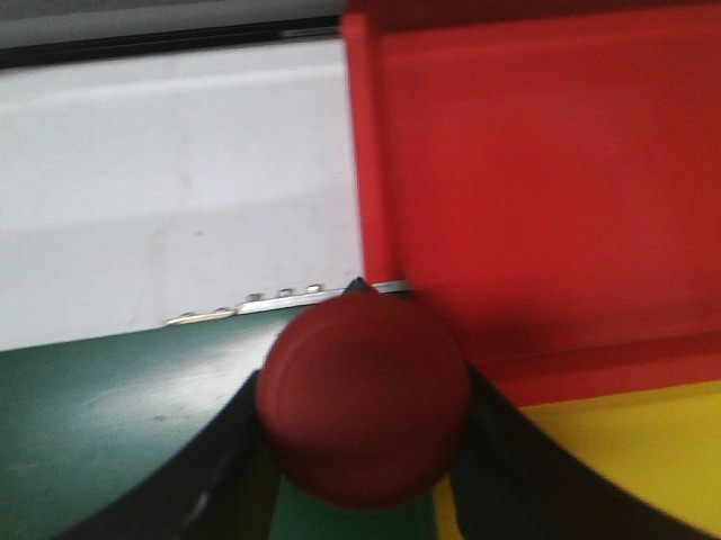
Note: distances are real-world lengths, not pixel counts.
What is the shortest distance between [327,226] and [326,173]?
34 millimetres

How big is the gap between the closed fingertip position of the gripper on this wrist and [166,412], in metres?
0.157

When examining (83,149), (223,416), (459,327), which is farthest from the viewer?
(83,149)

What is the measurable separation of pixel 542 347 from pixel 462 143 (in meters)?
0.130

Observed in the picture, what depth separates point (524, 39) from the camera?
0.356 m

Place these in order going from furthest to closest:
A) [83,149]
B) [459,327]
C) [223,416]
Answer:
[83,149], [459,327], [223,416]

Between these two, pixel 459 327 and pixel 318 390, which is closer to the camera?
pixel 318 390

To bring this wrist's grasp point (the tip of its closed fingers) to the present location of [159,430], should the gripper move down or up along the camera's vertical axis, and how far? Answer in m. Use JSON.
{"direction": "down", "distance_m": 0.043}

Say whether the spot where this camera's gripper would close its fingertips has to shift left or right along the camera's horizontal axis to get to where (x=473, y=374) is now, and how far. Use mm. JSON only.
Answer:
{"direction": "right", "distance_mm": 19}

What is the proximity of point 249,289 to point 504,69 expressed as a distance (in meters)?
0.210

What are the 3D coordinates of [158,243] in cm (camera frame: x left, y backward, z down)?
(11.6, -32.7, -0.8)

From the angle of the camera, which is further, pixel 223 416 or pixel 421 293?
pixel 421 293

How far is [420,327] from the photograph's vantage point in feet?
0.329

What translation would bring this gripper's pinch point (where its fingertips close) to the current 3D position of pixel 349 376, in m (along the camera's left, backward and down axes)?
(0.004, 0.020, -0.011)

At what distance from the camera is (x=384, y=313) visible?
0.101 metres

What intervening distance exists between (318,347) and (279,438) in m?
0.016

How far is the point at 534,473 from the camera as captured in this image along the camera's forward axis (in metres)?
0.074

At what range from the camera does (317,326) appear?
0.101 m

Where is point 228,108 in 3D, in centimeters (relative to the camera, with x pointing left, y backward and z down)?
(8.0, -34.5, -9.2)

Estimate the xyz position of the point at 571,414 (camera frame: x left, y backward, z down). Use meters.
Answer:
(-0.118, -0.308, 0.087)

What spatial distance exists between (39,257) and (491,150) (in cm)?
27.4

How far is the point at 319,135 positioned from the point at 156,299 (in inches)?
5.42

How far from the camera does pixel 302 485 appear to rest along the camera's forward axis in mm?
95

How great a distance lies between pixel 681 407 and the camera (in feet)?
1.021

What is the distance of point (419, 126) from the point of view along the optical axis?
343mm

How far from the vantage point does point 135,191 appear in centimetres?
33.3

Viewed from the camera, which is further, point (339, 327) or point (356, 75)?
point (356, 75)
